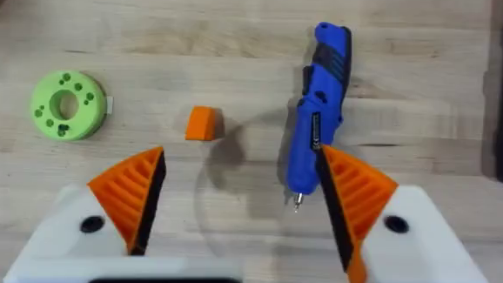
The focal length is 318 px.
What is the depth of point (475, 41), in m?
0.402
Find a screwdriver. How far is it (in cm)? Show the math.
Location: (320, 109)
Endpoints: (304, 194), (335, 26)
Size in pixels = √((335 - 304)² + (194 - 26)²) = 171 px
True size ≈ 20.0 cm
Depth = focal length × true size / size in pixels = 318 × 20.0 / 171 = 37.2 cm
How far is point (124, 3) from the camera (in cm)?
41.6
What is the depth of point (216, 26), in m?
0.411
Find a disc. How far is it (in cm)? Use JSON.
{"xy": [68, 104], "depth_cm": 41.4}
